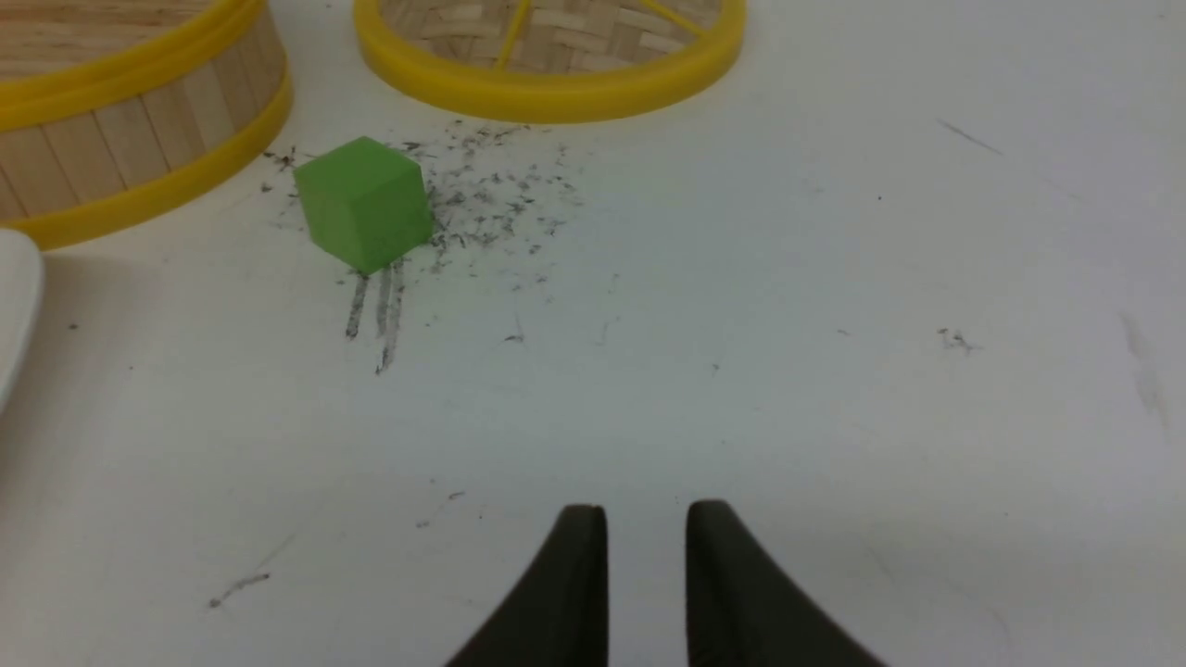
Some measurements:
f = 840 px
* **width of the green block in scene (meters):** 0.051
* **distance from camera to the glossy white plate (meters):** 0.288
